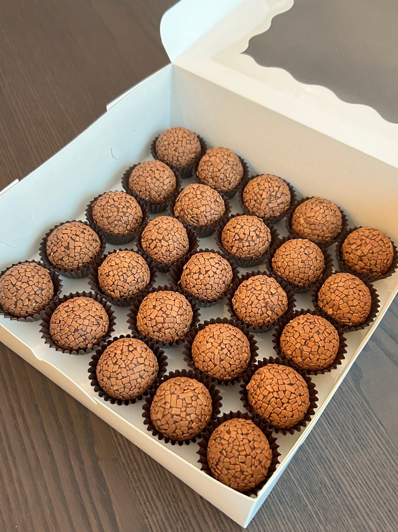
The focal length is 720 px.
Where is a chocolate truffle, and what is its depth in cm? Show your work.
Location: (239, 454)
Edges: (230, 419), (247, 489)
Size in the image = √((247 - 230)² + (489 - 419)²) = 72 px
Real size ≈ 3.3 cm
Depth = focal length × real size / size in the image = 720 × 3.3 / 72 = 33.0 cm
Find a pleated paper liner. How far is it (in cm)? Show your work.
Location: (264, 431)
Edges: (205, 431), (279, 462)
Size in the image = √((279 - 205)² + (462 - 431)²) = 80 px
Real size ≈ 3.8 cm
Depth = focal length × real size / size in the image = 720 × 3.8 / 80 = 34.2 cm
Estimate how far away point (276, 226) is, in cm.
45.3
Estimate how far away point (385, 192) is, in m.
0.41
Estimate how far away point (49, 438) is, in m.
0.36
